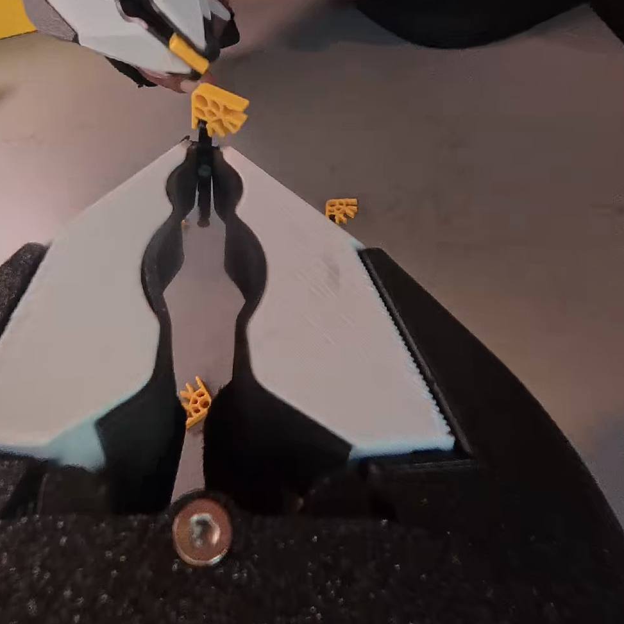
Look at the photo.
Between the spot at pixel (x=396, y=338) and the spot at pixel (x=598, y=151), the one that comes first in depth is the spot at pixel (x=396, y=338).
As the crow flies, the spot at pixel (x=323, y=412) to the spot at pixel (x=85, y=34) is 7.4 inches.
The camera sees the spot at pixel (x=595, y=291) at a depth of 8.8 inches.
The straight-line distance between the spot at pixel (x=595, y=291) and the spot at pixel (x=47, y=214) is 10.4 inches.
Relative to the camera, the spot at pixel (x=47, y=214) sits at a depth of 10.6 inches.
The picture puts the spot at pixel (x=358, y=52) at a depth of 12.1 inches.
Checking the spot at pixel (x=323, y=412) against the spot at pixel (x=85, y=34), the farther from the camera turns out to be the spot at pixel (x=85, y=34).
